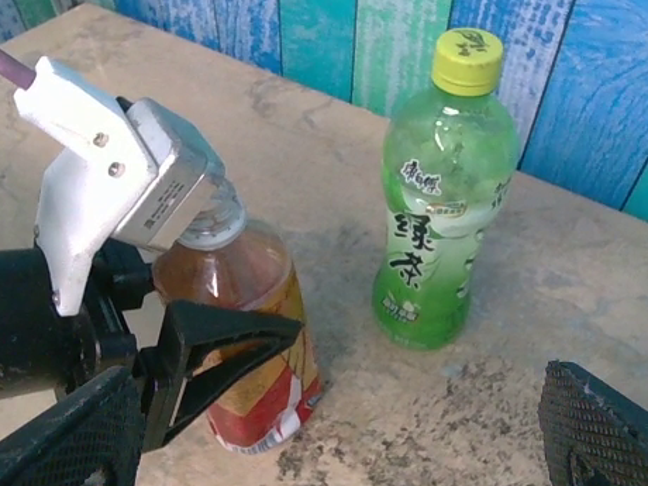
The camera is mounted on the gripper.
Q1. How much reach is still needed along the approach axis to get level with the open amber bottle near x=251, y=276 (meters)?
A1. Approximately 0.129 meters.

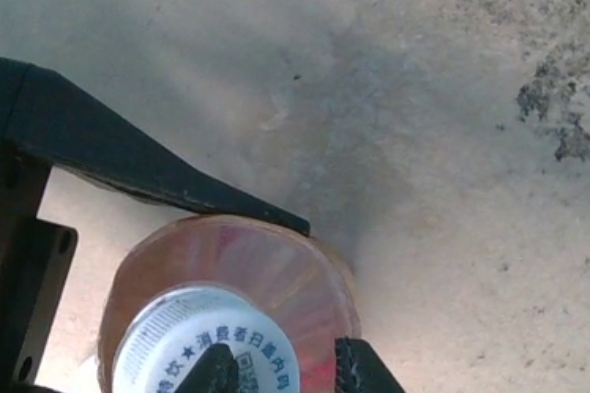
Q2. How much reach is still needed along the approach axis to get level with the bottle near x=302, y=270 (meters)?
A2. Approximately 0.047 meters.

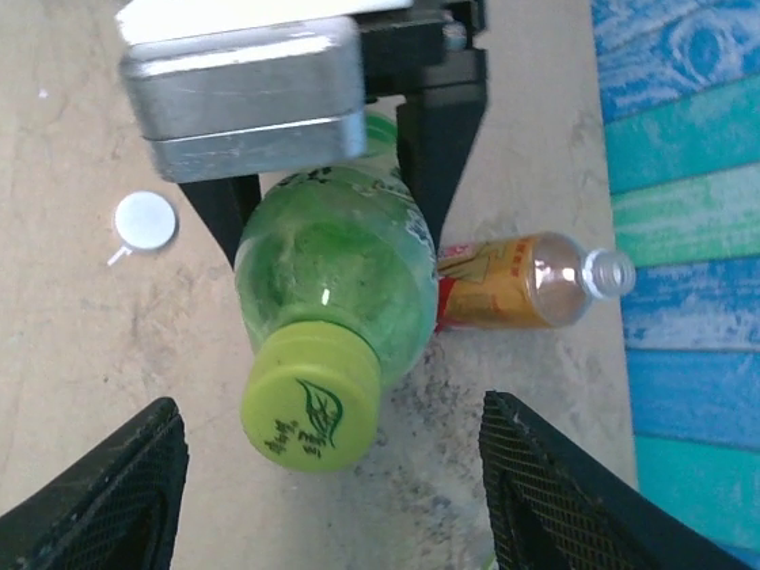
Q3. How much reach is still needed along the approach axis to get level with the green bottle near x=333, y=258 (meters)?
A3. Approximately 0.049 meters.

